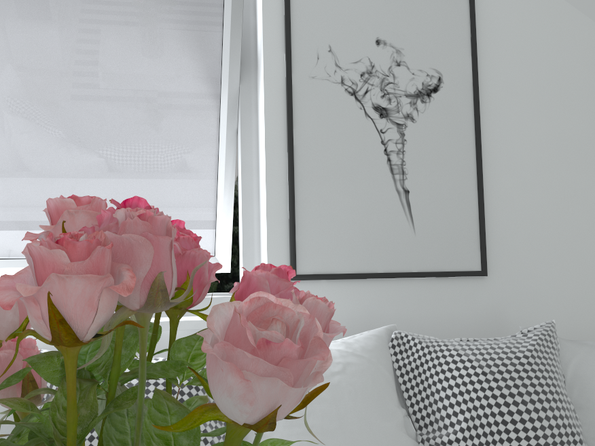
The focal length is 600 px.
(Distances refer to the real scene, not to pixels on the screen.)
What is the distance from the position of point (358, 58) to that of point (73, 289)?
1.99 metres

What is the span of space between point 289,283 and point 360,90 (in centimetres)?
172

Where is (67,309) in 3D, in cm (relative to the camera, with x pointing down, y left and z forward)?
(4, 11, 29)

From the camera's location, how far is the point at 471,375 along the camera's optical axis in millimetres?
1607

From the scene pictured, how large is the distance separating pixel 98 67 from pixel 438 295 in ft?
4.73

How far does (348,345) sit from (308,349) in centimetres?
144

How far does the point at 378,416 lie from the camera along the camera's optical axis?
151cm

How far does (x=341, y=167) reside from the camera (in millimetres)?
2099

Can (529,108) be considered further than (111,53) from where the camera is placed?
Yes

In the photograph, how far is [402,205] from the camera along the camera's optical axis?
7.01ft

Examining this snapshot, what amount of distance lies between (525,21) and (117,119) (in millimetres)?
1574

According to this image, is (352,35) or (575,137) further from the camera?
(575,137)

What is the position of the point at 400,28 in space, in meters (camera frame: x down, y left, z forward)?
(-0.70, -0.37, 2.20)

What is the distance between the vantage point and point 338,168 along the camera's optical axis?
210 centimetres

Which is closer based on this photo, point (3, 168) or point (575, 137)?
point (3, 168)

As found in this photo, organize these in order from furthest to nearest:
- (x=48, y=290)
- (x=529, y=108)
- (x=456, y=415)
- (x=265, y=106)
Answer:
(x=529, y=108) > (x=265, y=106) > (x=456, y=415) > (x=48, y=290)

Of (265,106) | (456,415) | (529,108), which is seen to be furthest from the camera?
(529,108)

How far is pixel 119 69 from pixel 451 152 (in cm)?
122

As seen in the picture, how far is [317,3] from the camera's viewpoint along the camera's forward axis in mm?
2136

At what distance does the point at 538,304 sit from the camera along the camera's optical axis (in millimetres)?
2228

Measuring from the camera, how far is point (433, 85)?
86.8 inches

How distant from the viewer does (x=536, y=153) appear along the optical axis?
7.49ft

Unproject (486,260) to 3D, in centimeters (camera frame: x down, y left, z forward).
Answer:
(13, -68, 218)
